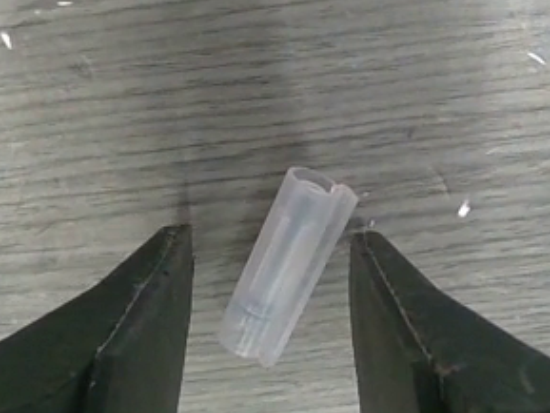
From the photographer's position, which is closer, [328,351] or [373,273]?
[373,273]

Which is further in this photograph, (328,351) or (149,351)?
(328,351)

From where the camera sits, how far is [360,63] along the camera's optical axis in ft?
0.459

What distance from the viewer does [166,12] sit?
0.446 ft

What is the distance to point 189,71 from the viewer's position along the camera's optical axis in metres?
0.140

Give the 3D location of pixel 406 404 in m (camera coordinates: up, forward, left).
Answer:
(-0.022, 0.083, -0.014)

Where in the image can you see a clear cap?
(288,263)

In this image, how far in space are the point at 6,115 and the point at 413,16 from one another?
80mm

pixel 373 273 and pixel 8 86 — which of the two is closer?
pixel 373 273

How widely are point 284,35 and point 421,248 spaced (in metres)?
0.053

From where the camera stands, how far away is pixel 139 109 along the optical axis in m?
0.144

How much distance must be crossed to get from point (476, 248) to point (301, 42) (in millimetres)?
57

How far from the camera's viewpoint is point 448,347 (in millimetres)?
87

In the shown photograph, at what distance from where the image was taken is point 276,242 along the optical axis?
6.01 inches

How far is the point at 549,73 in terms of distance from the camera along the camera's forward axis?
0.141 meters

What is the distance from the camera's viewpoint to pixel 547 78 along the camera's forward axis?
14.1 cm

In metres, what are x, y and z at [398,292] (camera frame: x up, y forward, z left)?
(-0.012, 0.107, -0.018)

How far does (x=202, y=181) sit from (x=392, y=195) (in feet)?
0.125
